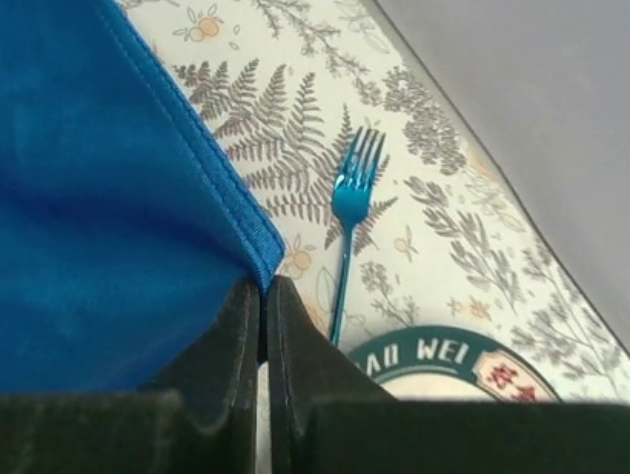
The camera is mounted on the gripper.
Point 331,250 vs point 575,440, which is nearer the lens?
Options: point 575,440 | point 331,250
point 575,440

Give the depth of point 384,317 relative to the camera.
Options: 10 in | 14 in | 20 in
14 in

Is the gap between the camera and point 561,96 smaller than 10 in?
Options: No | Yes
No

How far is point 324,277 from me, looking through this camera?
Options: 5 in | 9 in | 14 in | 3 in
14 in

How far off is point 384,317 from point 575,440?
Options: 28 in | 13 in
13 in

Distance of point 341,294 from the lens?
Options: 14 in | 7 in | 3 in
14 in

Guess how far point 185,74 is from the lens.
Options: 22 in | 14 in
14 in

